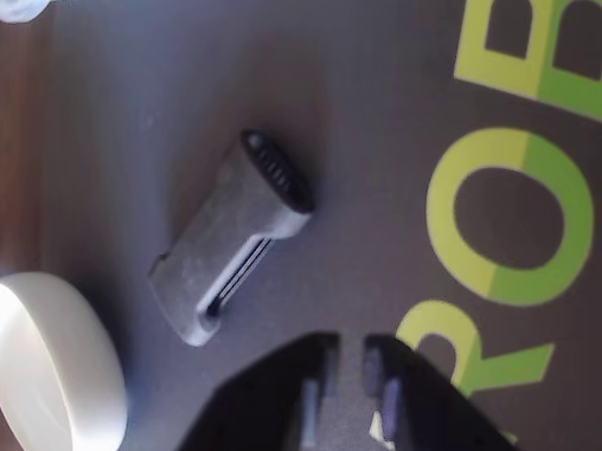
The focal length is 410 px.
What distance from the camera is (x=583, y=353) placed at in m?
0.115

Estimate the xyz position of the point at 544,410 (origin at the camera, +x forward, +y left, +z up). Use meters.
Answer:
(0.126, -0.075, -0.057)

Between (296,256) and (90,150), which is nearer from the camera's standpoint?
(296,256)

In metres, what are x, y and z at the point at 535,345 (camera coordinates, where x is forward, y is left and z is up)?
(0.122, -0.069, -0.035)

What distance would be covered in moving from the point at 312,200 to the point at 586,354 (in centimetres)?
9.4

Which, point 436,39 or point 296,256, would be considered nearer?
point 436,39

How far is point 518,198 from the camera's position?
0.115 metres

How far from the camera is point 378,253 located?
0.474 feet

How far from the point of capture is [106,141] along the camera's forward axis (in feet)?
0.743

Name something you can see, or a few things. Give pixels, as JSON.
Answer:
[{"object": "white dish", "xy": [55, 388]}]

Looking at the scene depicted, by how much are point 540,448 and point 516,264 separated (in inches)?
2.47

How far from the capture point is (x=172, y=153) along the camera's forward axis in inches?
7.68

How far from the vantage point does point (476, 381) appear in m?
0.136

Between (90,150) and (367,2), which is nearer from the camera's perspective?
(367,2)

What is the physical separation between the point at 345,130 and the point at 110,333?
0.765 ft

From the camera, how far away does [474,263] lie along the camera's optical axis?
0.412 feet

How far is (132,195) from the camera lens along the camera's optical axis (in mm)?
230
